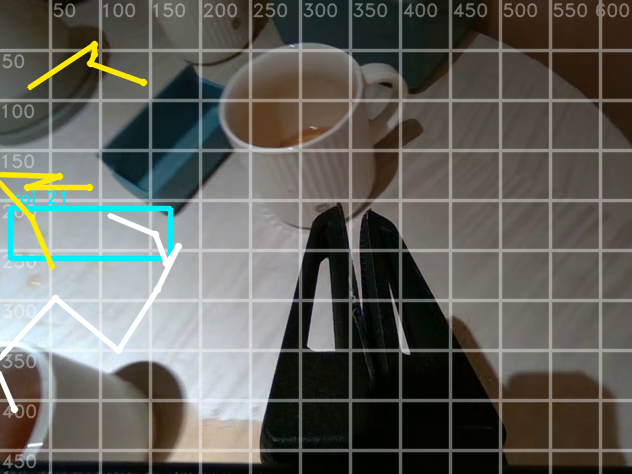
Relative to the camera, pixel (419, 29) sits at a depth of 315 mm.
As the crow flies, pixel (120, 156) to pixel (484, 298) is 301 mm.
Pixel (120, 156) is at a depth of 350 mm.
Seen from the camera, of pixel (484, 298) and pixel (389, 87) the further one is pixel (389, 87).
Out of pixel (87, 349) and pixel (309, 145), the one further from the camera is pixel (87, 349).
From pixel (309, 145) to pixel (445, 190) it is 130 mm.
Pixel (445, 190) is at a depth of 320 mm.
